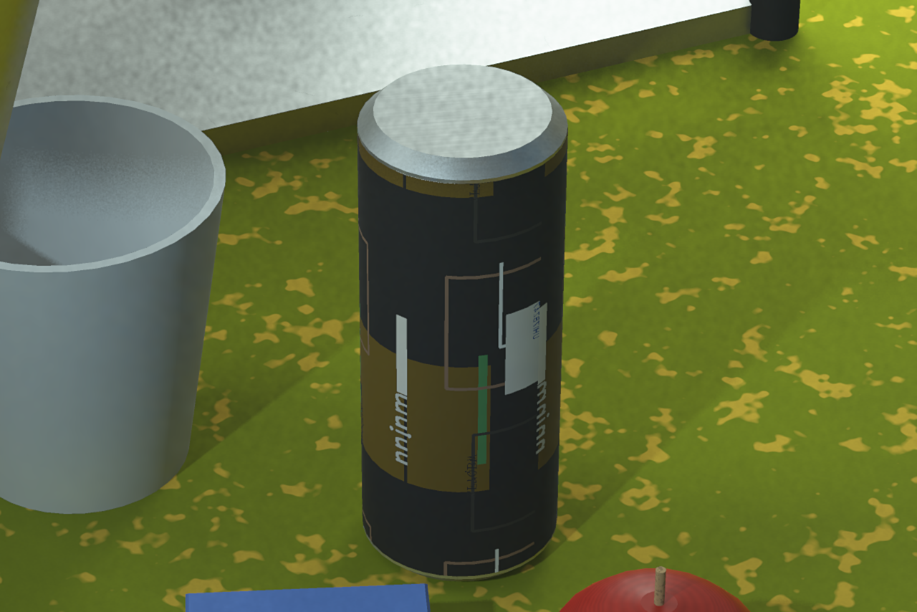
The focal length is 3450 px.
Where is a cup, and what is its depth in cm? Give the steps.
Location: (107, 319)
Edges: (112, 97), (112, 508)
Size in pixels = 508 − 97 = 411 px
Real size ≈ 11.3 cm
Distance from the camera = focal length × real size / size in pixels = 3450 × 11.3 / 411 = 94.9 cm
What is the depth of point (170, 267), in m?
0.903
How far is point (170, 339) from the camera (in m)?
0.921
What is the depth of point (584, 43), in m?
1.138
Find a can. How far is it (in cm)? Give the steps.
Location: (461, 319)
Edges: (462, 64), (462, 580)
Size in pixels = 580 − 64 = 516 px
Real size ≈ 13.9 cm
Distance from the camera = focal length × real size / size in pixels = 3450 × 13.9 / 516 = 92.9 cm
